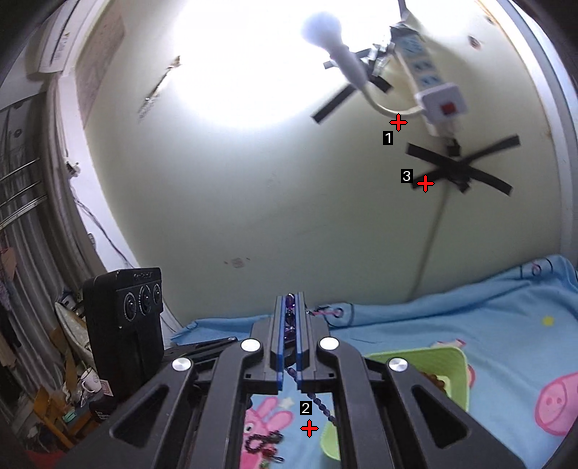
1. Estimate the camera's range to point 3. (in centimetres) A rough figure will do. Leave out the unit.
29
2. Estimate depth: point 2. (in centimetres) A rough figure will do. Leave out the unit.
26
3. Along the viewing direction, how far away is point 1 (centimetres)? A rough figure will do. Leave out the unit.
26
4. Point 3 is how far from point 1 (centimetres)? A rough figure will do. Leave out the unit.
10
